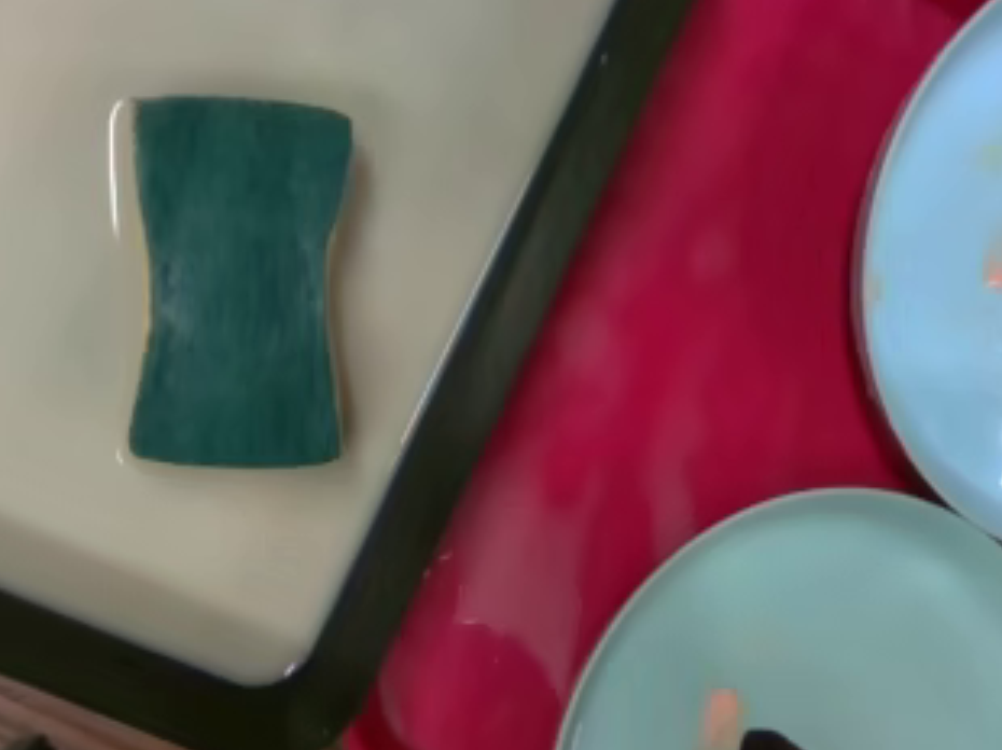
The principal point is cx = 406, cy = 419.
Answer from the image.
The camera defines the axes x right, y down, z forward. What's the position of the green sponge relative to it in centimetres? (-3.9, -6.2, 25.2)
